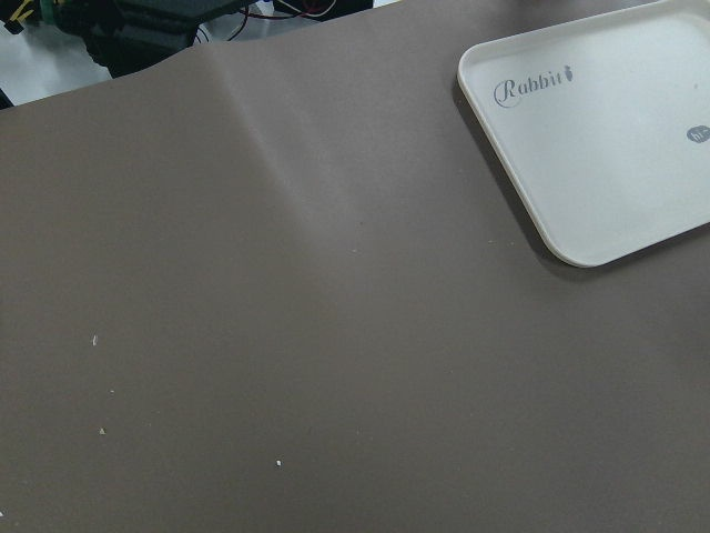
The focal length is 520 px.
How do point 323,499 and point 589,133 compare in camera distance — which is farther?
point 589,133

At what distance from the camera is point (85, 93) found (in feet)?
1.339

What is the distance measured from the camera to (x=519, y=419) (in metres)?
0.364

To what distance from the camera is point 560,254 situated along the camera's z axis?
0.401 meters

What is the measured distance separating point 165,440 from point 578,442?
281 mm

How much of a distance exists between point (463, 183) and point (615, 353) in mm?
175

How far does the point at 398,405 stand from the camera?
35.6 cm

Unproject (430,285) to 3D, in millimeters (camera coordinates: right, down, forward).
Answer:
(57, 12, 390)

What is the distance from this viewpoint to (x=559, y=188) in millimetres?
431

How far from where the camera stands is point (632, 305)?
0.405 m

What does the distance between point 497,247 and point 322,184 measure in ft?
0.481

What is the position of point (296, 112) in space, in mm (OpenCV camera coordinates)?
(-49, -130, 427)

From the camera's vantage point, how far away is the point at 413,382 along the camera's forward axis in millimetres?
363

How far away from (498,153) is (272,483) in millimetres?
305

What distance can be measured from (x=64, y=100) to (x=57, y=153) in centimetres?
4.8

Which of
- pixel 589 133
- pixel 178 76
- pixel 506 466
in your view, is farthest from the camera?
pixel 589 133

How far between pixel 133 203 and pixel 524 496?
34.5 cm

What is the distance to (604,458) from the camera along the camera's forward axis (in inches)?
14.24

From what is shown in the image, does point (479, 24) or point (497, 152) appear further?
point (479, 24)

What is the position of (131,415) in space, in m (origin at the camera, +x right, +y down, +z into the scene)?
(-0.145, 0.095, 0.333)

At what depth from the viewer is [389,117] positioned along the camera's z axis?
0.437m

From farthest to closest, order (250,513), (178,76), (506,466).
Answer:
(178,76) > (506,466) > (250,513)

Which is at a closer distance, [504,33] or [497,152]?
[497,152]
